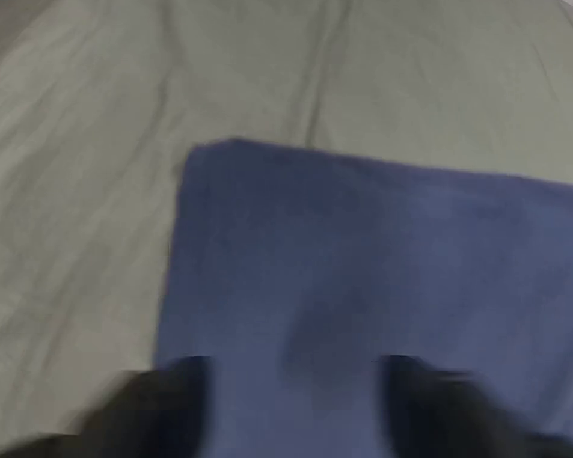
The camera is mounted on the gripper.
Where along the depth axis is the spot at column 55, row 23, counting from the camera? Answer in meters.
0.282 meters.

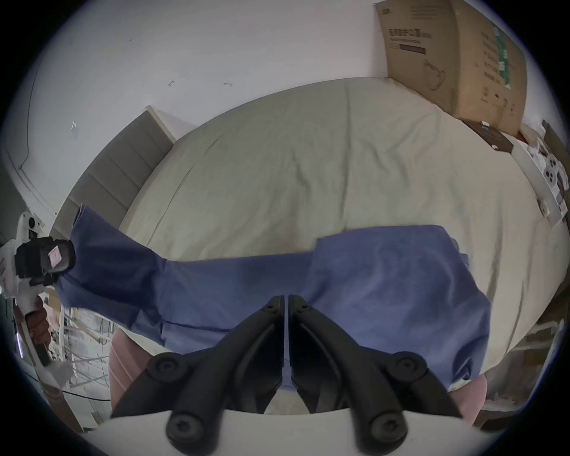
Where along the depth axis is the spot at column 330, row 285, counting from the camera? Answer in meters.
0.181 meters.

